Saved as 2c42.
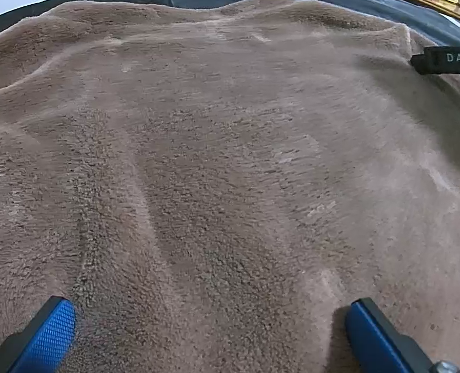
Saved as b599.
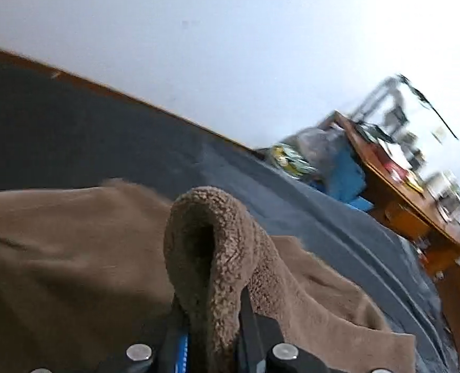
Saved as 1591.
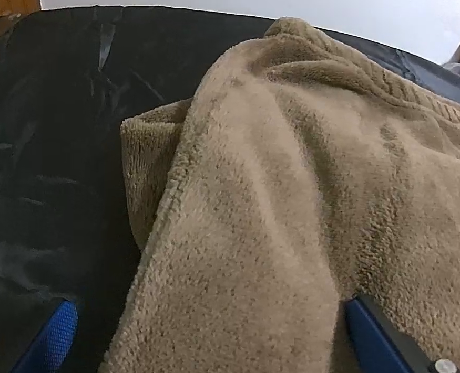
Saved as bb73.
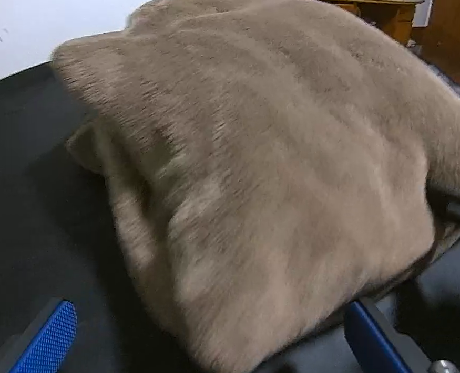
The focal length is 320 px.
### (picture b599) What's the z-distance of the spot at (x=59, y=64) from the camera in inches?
52.6 inches

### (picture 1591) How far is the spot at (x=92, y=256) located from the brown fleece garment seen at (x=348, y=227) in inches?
4.2 inches

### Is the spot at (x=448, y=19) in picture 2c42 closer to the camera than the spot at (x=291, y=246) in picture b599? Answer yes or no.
No

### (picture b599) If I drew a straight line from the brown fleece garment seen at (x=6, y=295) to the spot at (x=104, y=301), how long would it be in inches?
2.6 inches

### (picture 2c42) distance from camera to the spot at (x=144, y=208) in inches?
4.9 inches

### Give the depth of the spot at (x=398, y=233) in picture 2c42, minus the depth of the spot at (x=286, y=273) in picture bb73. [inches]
1.2 inches

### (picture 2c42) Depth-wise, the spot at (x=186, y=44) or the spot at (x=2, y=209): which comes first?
The spot at (x=2, y=209)

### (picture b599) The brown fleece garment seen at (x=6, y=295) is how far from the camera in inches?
6.2 inches

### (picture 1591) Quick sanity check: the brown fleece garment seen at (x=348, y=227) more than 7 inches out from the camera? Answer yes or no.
No

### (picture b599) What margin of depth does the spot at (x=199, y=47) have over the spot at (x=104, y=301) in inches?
48.9 inches

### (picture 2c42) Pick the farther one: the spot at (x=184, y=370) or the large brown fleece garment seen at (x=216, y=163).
The large brown fleece garment seen at (x=216, y=163)

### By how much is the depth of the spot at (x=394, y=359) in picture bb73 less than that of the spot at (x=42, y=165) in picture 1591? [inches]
3.7 inches

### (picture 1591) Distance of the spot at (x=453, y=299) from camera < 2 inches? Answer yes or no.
No

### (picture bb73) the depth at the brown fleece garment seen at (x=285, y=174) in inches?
4.2 inches

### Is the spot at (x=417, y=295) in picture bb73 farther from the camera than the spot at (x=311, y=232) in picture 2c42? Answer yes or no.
Yes

